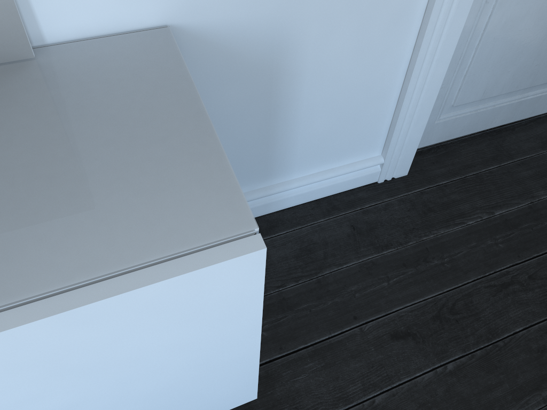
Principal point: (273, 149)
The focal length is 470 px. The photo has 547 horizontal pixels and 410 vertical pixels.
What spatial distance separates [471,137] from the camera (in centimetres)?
184

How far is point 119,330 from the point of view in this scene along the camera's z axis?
606 millimetres

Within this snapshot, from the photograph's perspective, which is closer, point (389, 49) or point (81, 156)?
point (389, 49)

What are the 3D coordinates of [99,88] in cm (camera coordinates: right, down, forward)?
(-358, -123, 965)

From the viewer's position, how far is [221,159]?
34.7 feet

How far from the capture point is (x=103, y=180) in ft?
31.5

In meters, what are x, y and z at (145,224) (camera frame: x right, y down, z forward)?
(-2.66, 1.57, 9.80)

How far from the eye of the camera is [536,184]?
1.68 metres

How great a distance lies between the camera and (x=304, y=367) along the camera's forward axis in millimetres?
1205

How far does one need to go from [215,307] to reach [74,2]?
0.60m

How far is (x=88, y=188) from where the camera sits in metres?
9.44

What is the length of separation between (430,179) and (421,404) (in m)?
0.76

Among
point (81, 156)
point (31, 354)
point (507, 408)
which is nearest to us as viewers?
point (31, 354)

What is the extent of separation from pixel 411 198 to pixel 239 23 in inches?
36.0

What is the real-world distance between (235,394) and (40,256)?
896cm

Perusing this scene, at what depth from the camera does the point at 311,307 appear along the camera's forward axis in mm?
1318

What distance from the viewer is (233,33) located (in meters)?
1.03

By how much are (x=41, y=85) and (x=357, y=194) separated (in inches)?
351

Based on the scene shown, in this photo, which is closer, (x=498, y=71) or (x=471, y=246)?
(x=471, y=246)

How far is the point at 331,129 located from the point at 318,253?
1.25 ft

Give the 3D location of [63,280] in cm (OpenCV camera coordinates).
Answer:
(-393, 246, 880)

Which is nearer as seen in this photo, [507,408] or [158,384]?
[158,384]

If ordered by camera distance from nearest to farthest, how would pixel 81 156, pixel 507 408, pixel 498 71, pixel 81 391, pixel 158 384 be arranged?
1. pixel 81 391
2. pixel 158 384
3. pixel 507 408
4. pixel 498 71
5. pixel 81 156
